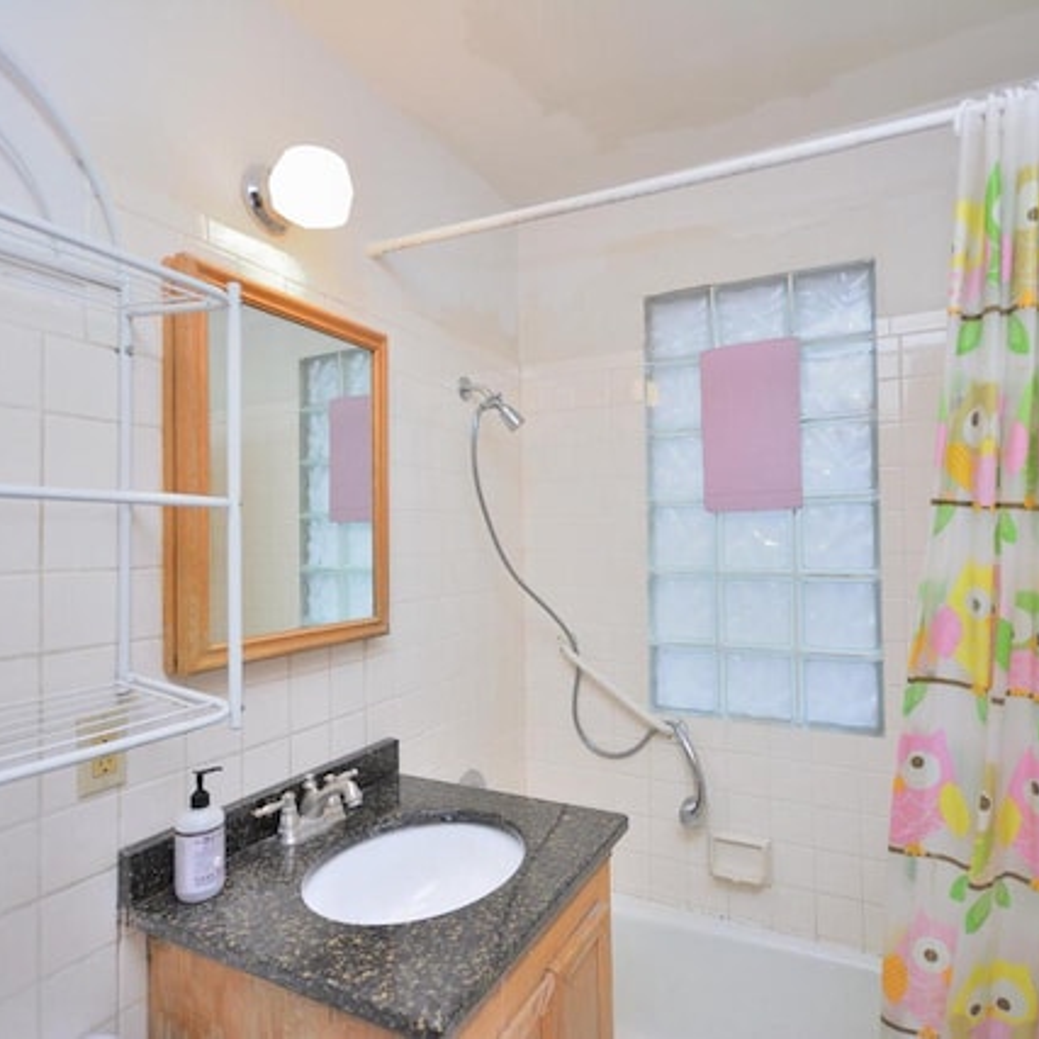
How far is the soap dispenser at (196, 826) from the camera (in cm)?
103.3
